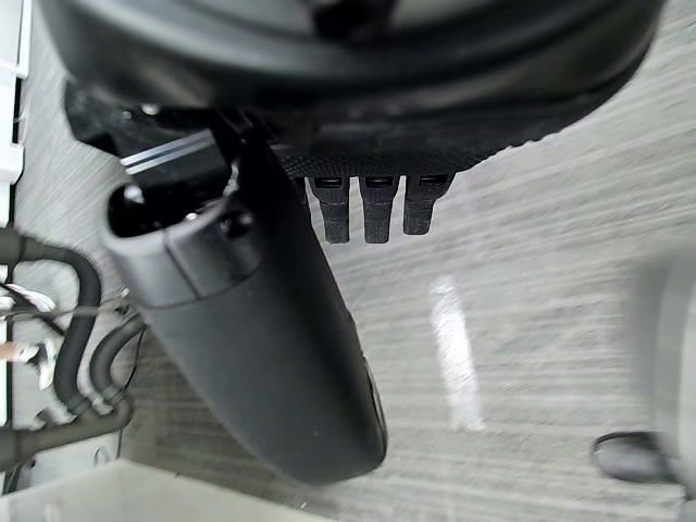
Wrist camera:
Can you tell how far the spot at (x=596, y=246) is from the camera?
19.0 inches
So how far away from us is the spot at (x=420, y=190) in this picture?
5.1 inches
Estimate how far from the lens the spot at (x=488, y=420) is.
22.2 inches
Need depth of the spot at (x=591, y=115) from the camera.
19.3 inches
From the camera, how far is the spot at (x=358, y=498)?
27.6 inches
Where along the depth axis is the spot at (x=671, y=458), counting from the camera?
16.7 inches
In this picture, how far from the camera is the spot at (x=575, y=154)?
19.7 inches
